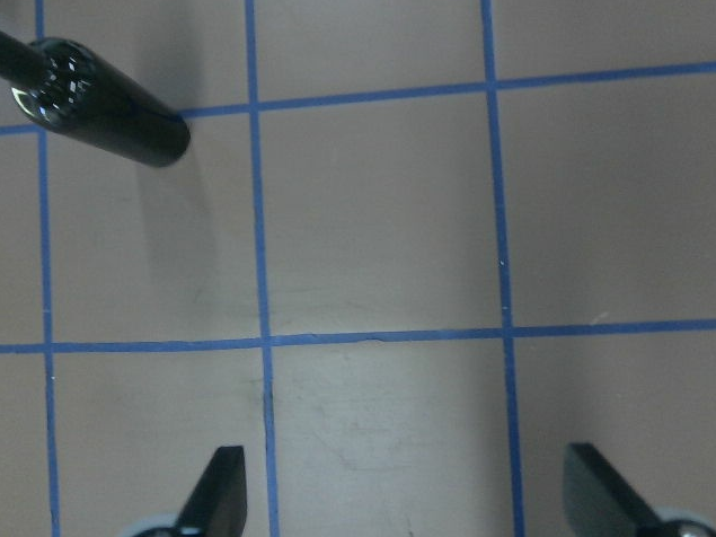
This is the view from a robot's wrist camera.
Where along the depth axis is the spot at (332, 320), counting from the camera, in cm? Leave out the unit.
52.7
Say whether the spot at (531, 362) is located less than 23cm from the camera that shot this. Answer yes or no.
no
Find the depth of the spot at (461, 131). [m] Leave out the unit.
0.514
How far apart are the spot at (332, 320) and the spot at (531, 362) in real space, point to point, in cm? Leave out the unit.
19.9
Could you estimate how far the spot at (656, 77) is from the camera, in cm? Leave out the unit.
49.1
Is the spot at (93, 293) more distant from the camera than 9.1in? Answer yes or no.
yes
